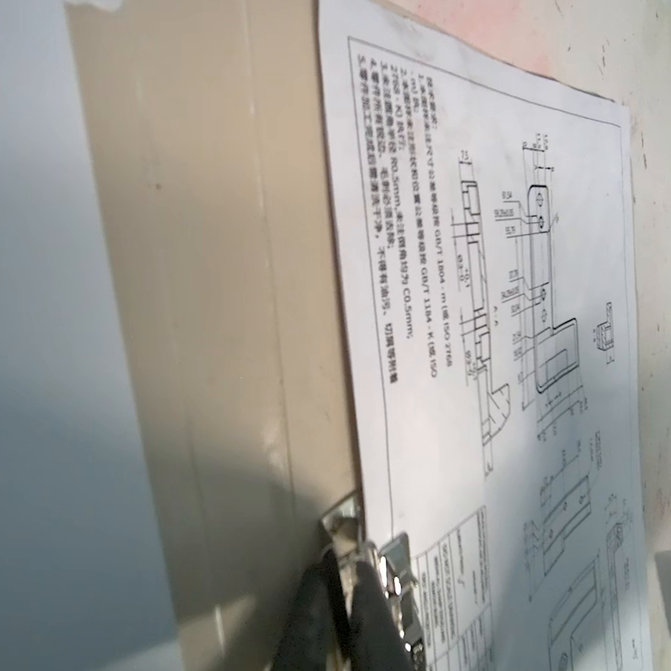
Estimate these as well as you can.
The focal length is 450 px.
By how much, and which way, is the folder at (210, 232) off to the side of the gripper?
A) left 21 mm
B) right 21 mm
A
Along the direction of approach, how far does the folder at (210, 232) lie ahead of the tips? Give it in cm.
1.6 cm.
